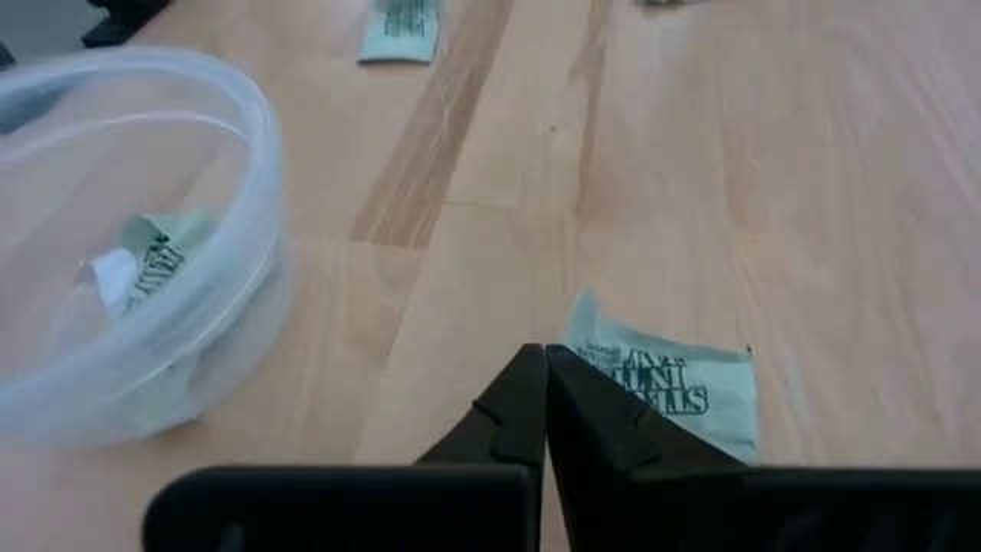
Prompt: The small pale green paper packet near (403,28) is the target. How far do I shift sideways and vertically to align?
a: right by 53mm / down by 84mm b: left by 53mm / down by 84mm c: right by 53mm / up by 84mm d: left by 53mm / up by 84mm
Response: d

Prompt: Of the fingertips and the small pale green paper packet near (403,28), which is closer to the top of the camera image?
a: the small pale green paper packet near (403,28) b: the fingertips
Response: a

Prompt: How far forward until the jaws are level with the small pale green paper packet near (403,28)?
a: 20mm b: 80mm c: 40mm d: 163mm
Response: d

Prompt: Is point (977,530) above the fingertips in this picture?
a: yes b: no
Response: b

